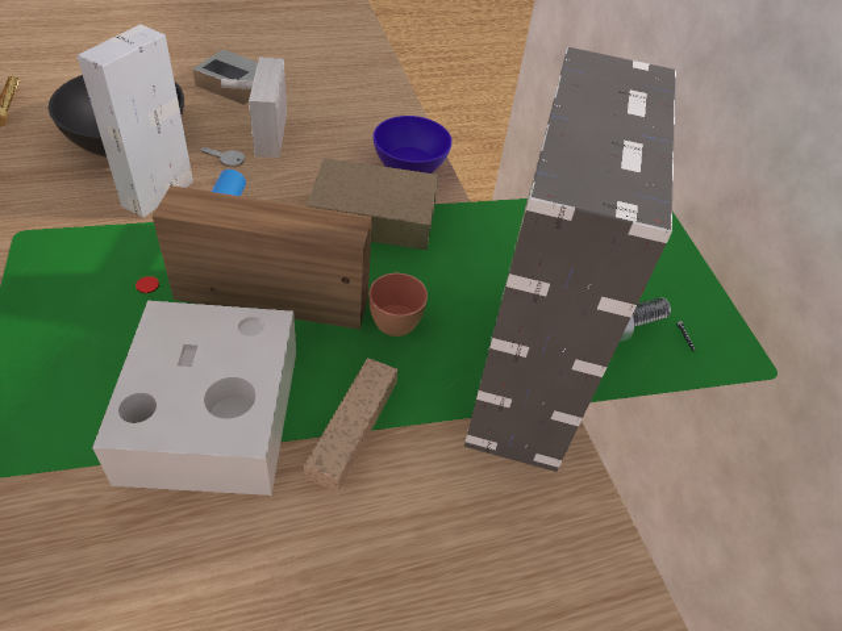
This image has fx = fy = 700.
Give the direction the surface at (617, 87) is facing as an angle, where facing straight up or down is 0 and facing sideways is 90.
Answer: 0°
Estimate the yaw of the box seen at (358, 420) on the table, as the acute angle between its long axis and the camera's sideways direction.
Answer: 68°
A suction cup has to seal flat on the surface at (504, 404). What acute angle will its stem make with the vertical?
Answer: 90°
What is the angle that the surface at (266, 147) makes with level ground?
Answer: 90°
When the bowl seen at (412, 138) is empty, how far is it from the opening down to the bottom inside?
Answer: 3.1 centimetres
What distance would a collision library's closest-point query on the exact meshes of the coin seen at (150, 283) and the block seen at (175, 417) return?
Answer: 5.9 centimetres
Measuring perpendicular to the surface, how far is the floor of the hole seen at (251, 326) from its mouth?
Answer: 0.5 centimetres
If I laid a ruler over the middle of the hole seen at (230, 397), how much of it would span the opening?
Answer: 3.5 centimetres
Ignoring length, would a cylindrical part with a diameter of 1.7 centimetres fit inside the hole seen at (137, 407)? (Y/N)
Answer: Y
